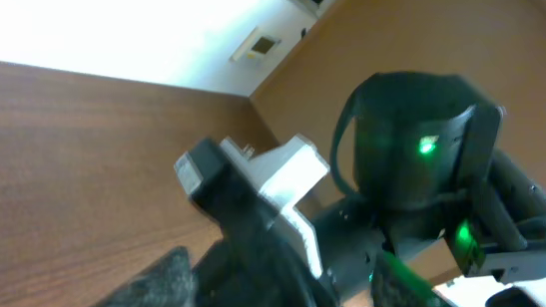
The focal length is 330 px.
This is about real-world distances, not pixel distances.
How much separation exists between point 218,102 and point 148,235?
0.56 meters

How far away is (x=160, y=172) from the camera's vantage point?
0.68 m

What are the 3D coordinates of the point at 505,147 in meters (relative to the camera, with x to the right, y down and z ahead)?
(0.592, -0.016, 0.791)

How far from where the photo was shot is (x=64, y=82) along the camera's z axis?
0.66 meters

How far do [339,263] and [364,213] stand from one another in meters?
0.04

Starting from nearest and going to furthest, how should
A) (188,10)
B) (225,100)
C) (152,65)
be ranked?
(188,10)
(152,65)
(225,100)

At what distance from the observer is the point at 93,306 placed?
447 mm

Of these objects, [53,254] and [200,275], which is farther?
[53,254]

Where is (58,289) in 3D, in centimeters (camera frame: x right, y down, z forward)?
(-27.9, 17.8, 43.3)

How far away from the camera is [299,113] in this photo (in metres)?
1.11

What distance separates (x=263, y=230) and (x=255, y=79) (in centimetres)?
103.1

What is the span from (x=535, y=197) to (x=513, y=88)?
75.7cm

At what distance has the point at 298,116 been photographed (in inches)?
43.97

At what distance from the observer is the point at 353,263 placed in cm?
18.7

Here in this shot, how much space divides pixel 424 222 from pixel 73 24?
67.5cm

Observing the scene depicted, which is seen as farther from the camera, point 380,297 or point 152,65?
point 152,65

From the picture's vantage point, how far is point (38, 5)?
0.54 m

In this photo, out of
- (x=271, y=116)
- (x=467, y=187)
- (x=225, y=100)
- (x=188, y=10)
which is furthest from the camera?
(x=271, y=116)

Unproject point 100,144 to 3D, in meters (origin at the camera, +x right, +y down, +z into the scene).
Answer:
(-0.325, -0.018, 0.624)

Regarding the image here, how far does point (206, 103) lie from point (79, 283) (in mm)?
623

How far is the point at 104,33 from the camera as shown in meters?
0.66

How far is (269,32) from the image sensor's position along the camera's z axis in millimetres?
955

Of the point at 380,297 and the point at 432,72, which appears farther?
the point at 432,72
